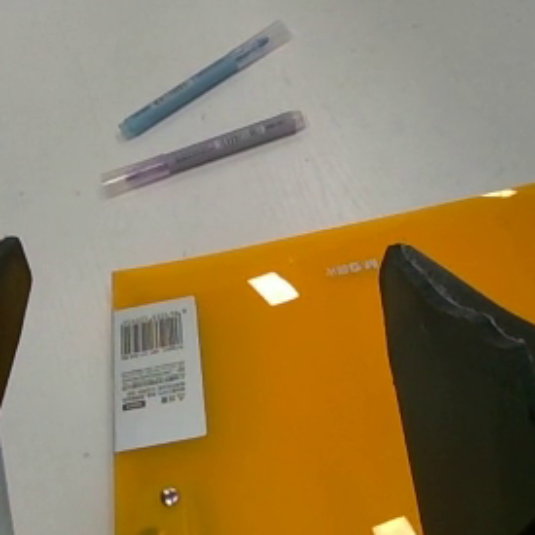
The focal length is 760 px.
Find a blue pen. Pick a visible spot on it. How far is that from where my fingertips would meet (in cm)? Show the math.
Where the fingertips would meet: at (201, 264), depth ≈ 14.9 cm
Blue pen: at (275, 35), depth ≈ 47.3 cm
Ahead = object depth − fingertip depth = 47.3 − 14.9 = 32.4 cm
Right of the fingertips ≈ 3.2 cm
Down from the fingertips ≈ -10.5 cm
Total distance = √(ahead² + right² + down²) = √(32.4² + 3.2² + (-10.5)²) = 34.2 cm
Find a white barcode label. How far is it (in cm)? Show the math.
Position in the image: (158, 372)
Opposite edges: (149, 307), (161, 442)
Size in pixels = √((161 − 149)² + (442 − 307)²) = 136 px
Physical size ≈ 6.6 cm
Depth = focal length × physical size / size in pixels = 760 × 6.6 / 136 = 36.9 cm
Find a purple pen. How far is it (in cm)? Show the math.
Position in the image: (286, 123)
Opposite edges: (102, 186), (303, 119)
Size in pixels = √((303 − 102)² + (186 − 119)²) = 212 px
Physical size ≈ 12.3 cm
Depth = focal length × physical size / size in pixels = 760 × 12.3 / 212 = 44.1 cm
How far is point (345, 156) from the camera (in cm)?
41.2
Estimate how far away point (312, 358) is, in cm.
34.5
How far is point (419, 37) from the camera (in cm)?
44.8
